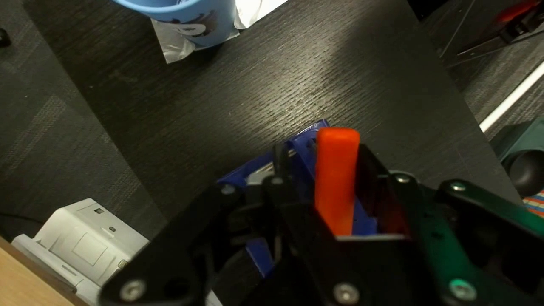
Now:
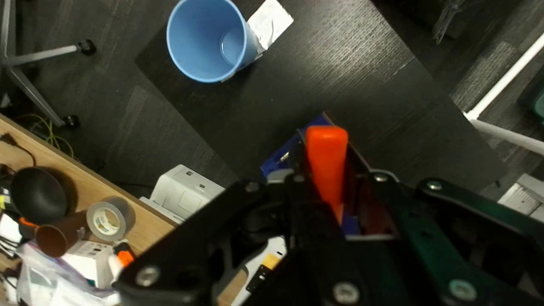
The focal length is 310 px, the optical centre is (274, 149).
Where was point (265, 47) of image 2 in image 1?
[245, 25]
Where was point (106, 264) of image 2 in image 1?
out of view
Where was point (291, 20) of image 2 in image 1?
out of view
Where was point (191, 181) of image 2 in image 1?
[99, 221]
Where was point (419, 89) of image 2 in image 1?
[449, 123]
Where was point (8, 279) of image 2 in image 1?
out of view
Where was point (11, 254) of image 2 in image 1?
out of view
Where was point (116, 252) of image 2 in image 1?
out of view
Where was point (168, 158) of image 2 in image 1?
[75, 189]
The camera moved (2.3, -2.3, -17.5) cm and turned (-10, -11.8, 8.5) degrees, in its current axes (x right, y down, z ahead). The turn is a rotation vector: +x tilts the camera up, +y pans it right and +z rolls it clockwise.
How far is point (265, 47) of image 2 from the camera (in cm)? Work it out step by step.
In image 1: (245, 25)
Lens distortion: small
Without the rotation = (245, 25) rotated by (10, 11.8, -8.5) degrees = (285, -41)
Parallax in y = -41 − 47 = -88 px
Pixels from centre = -41 − 149 = -190 px
Depth = (focal length × move down − pixels from centre × move ahead) / parallax = (310 × (-2.3) − (-190) × (-17.5)) / (-88) = (-713 − 3325) / (-88) = -4038 / (-88) = 45.9 cm
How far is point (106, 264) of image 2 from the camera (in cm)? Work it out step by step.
In image 1: out of view, so can't triangulate
Estimated depth ≈ 89.8 cm
